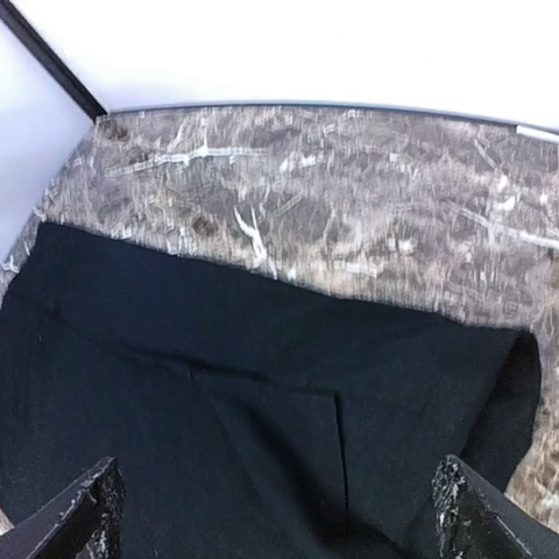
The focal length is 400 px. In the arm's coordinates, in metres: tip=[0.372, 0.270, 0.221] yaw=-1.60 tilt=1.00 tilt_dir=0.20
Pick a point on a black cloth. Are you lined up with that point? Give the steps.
Black cloth: at (278, 419)
Spot straight below the gripper: (372, 480)
Error right in the picture ≈ -0.072 m
Error up in the picture ≈ 0.052 m
Picture right, in the arm's axes = (cos(yaw), sin(yaw)) = (cos(-1.60), sin(-1.60)) = (-0.029, -1.000)
Picture up, in the arm's axes = (-sin(yaw), cos(yaw)) = (1.000, -0.029)
Move = error right × picture right + error up × picture up = -0.072 × (-0.029, -1.000) + 0.052 × (1.000, -0.029) = (0.054, 0.070) m
Goal = tip + move = (0.372, 0.270) + (0.054, 0.070) = (0.426, 0.340) m
Distance to move = √(0.054² + 0.070²) = 0.088 m
Lined up (within 0.02 m)? 0.088 ≥ 0.02, so no
